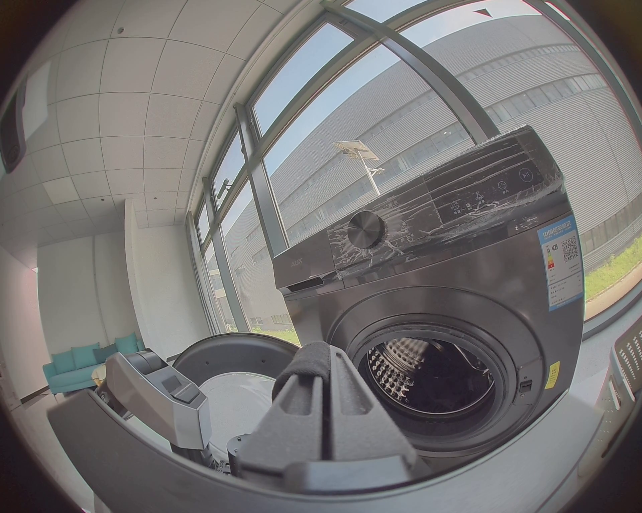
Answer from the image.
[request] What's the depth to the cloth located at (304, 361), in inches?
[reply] ~2.9 in
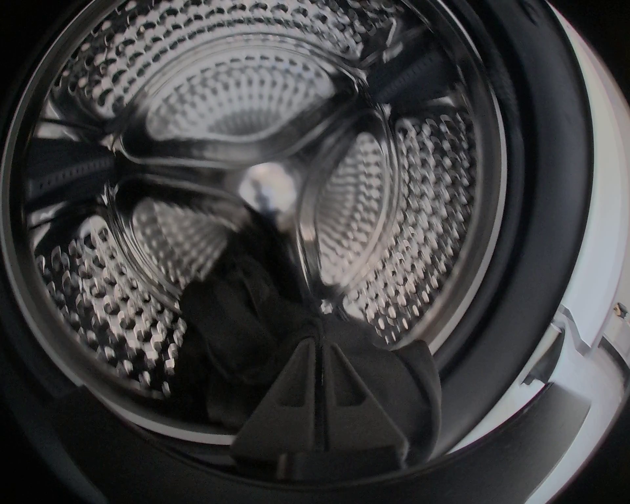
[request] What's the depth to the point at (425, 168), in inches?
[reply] ~9.1 in
